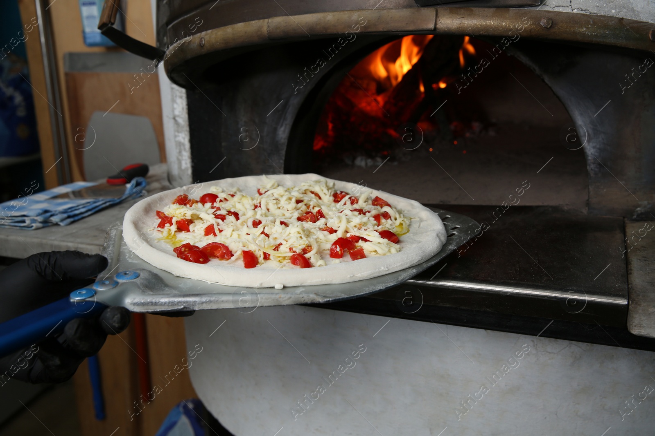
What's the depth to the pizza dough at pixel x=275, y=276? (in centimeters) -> 54.0 cm
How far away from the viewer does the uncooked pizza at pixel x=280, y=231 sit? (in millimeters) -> 615 mm
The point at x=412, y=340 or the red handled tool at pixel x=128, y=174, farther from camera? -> The red handled tool at pixel x=128, y=174
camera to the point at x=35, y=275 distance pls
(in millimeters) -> 604 mm
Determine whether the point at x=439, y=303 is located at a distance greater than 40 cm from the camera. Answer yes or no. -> Yes
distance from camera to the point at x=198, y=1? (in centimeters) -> 77.5 cm
